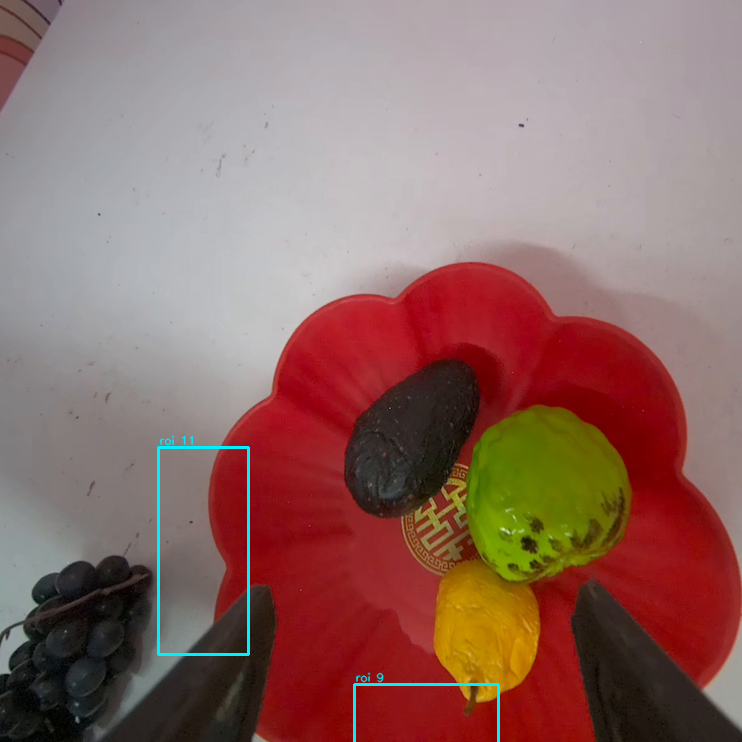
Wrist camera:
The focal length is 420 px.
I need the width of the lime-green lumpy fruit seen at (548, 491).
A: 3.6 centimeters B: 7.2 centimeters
B
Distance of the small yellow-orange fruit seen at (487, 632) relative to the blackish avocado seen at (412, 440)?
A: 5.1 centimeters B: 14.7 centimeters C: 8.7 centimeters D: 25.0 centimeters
C
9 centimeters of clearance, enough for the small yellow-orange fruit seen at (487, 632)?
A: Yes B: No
A
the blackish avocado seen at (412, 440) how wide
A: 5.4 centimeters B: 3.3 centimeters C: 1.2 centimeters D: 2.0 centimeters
A
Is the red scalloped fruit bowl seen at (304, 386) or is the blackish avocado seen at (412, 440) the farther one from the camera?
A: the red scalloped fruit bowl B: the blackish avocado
A
